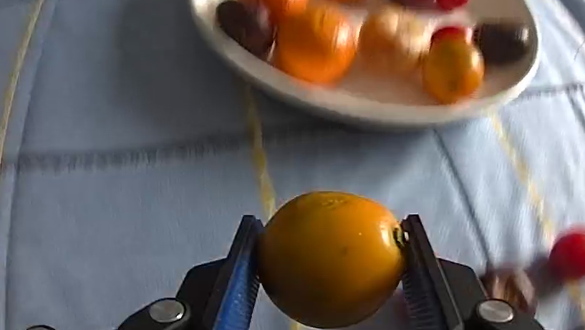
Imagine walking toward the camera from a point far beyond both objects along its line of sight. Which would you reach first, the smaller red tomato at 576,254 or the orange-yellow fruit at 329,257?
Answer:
the smaller red tomato
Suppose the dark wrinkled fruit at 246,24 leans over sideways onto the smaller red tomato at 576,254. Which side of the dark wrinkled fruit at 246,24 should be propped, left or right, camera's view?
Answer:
right
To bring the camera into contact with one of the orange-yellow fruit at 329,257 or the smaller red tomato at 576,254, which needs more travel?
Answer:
the smaller red tomato
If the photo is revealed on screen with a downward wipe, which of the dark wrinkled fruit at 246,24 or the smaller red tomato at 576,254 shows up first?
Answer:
the dark wrinkled fruit
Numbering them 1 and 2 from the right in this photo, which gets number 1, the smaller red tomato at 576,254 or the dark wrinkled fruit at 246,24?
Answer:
the smaller red tomato
